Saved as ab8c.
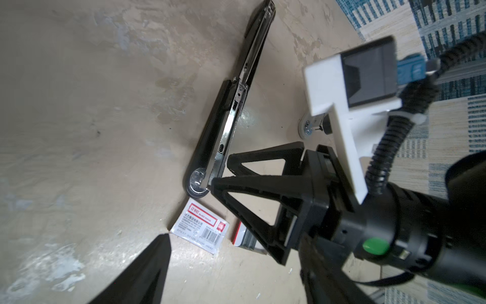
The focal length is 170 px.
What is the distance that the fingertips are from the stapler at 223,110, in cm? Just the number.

16.2

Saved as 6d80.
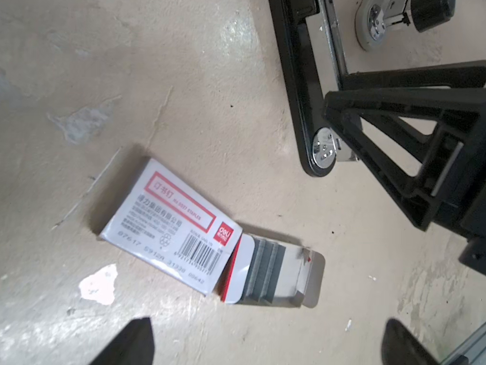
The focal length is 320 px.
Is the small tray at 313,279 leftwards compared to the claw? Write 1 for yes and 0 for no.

0

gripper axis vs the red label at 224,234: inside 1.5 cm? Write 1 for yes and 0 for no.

0

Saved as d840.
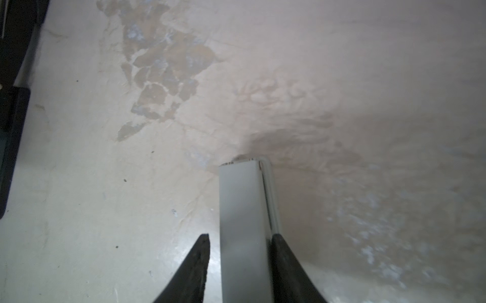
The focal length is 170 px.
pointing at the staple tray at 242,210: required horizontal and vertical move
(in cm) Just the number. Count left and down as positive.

-0.2, -2.2

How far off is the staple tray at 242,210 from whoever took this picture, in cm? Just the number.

8.8

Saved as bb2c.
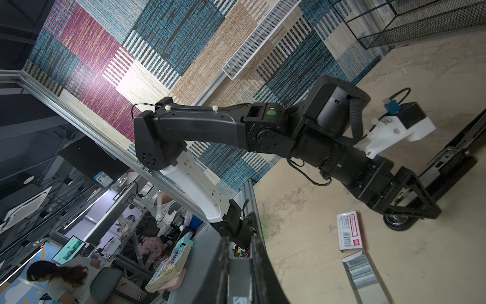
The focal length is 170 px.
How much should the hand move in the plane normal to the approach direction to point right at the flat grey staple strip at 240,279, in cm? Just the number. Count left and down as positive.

-0.1, +0.1

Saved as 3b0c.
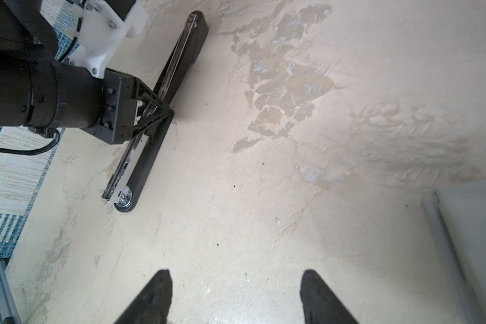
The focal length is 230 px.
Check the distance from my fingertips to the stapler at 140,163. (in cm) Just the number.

27.6

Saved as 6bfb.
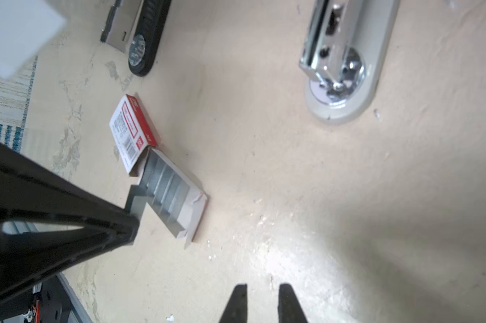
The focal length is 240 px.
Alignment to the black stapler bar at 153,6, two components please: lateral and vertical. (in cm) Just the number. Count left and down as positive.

+10.0, -10.8

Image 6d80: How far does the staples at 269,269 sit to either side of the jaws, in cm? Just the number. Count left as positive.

-0.5

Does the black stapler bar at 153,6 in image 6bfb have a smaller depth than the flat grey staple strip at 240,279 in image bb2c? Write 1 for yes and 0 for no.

0

